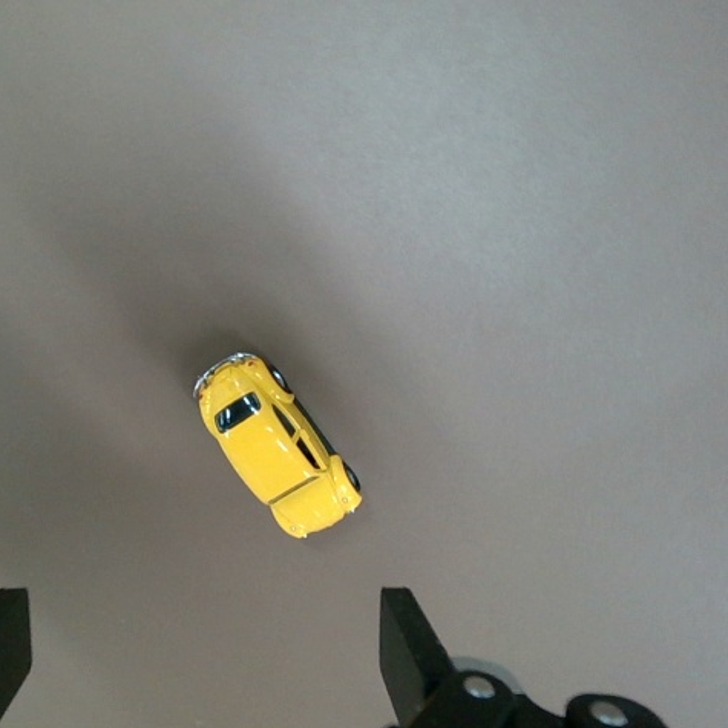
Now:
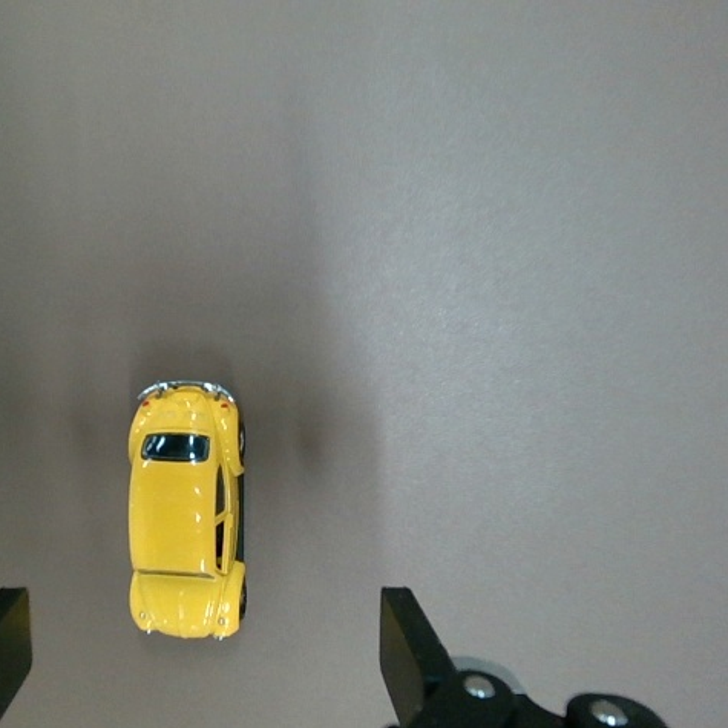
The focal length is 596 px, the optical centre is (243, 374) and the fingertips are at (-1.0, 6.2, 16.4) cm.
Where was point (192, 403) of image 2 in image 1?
[230, 376]
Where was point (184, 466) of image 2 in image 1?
[251, 419]
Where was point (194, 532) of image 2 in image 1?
[286, 456]
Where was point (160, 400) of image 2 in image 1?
[208, 388]
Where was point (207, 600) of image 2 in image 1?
[327, 492]
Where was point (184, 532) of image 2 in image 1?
[280, 461]
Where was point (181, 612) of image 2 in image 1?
[316, 511]
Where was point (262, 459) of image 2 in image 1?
[302, 379]
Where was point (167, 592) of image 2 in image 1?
[298, 504]
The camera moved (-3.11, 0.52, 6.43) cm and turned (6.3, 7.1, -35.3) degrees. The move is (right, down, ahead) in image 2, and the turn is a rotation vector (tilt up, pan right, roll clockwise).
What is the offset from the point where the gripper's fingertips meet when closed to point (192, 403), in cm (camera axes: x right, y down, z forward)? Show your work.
Match in image 1: (230, 376)
Lens distortion: small
Without the rotation = (230, 376) rotated by (-6.3, -7.1, 35.3) degrees = (141, 408)
Shift in x = 141 - 192 = -51 px
Pixels from centre = 141 - 243 = -102 px
Depth = (focal length * move right - pixels from centre * move ahead) / shift = (596 * (-3.11) - (-102) * 6.43) / (-51) = (-1853.56 - (-655.86)) / (-51) = -1197.7 / (-51) = 23.5 cm
Right of the camera = (x - centre x) * depth / focal length = (192 - 243) * 23.5 / 596 = -2.0 cm
Down from the camera = (y - centre y) * depth / focal length = (403 - 374) * 23.5 / 596 = 1.1 cm
From the fingertips = (right, down, depth) - fingertips = (-2.0, 1.1, 23.5) - (-1.0, 6.2, 16.4) = (-1.0, -5.1, 7.1) cm
Is that point where the fingertips would close? no
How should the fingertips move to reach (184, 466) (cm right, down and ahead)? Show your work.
Match in image 1: (251, 419)
Lens distortion: small
Without the rotation = (251, 419) rotated by (-6.3, -7.1, 35.3) degrees = (133, 456)
Shift in x = 133 - 184 = -51 px
Pixels from centre = 133 - 243 = -110 px
Depth = (focal length * move right - pixels from centre * move ahead) / shift = (596 * (-3.11) - (-110) * 6.43) / (-51) = (-1853.56 - (-707.3)) / (-51) = -1146.26 / (-51) = 22.5 cm
Right of the camera = (x - centre x) * depth / focal length = (184 - 243) * 22.5 / 596 = -2.2 cm
Down from the camera = (y - centre y) * depth / focal length = (466 - 374) * 22.5 / 596 = 3.5 cm
From the fingertips = (right, down, depth) - fingertips = (-2.2, 3.5, 22.5) - (-1.0, 6.2, 16.4) = (-1.2, -2.7, 6.1) cm
Is that point where the fingertips would close? no
